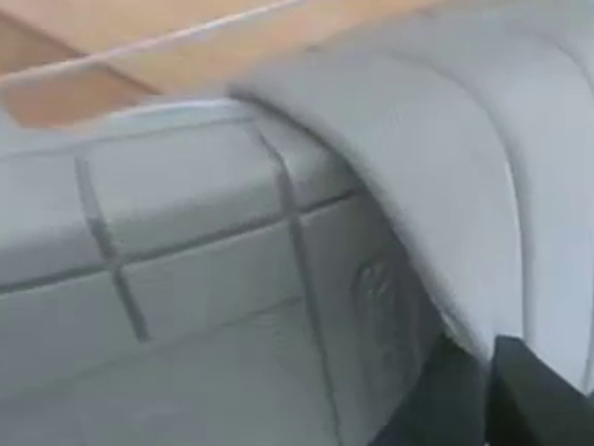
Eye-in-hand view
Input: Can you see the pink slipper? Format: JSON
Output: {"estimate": false}
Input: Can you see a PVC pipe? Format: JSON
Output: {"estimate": false}
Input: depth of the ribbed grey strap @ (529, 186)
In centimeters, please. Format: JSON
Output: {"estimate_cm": 12.4}
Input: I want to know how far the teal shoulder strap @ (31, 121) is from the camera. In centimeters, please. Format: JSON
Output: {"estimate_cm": null}
